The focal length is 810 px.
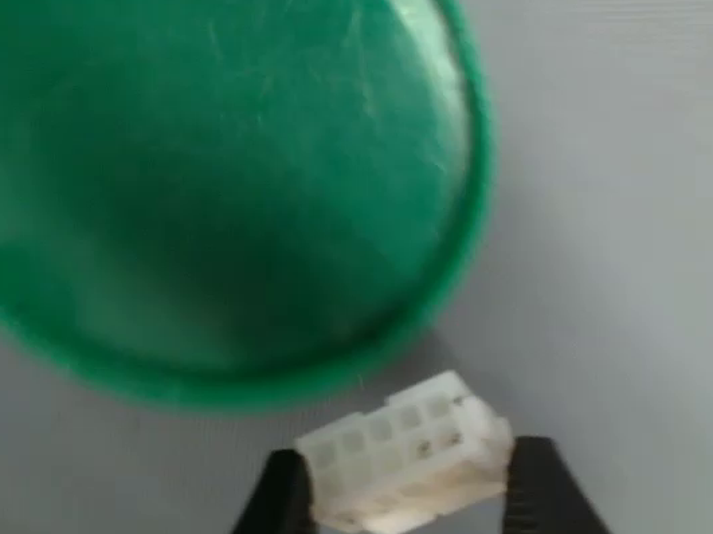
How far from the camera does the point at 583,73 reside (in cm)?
12.6

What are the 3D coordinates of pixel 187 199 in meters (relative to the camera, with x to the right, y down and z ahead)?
(-0.027, -0.011, 0.131)

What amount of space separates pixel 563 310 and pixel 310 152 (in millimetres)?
54

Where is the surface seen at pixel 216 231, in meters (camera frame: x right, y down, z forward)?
(-0.023, -0.006, 0.134)

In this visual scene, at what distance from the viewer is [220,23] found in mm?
120

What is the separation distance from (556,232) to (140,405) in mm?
83

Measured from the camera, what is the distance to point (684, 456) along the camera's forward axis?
16.1 cm

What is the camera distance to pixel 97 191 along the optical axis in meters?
0.131

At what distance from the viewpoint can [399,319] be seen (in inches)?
5.60

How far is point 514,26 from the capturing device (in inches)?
4.85

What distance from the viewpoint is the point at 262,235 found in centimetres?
13.4

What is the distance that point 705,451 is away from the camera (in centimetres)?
16.0

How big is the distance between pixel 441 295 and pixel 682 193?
0.043 metres

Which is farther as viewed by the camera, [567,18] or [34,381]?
[34,381]

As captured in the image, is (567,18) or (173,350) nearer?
(567,18)

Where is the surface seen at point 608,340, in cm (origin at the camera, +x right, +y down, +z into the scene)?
(4.6, 1.3, 14.8)

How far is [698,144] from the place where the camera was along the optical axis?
0.132m

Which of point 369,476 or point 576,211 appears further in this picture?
point 576,211

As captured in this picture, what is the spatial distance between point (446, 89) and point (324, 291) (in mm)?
39

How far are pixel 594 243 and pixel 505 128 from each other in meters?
0.027

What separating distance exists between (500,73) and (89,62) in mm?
61
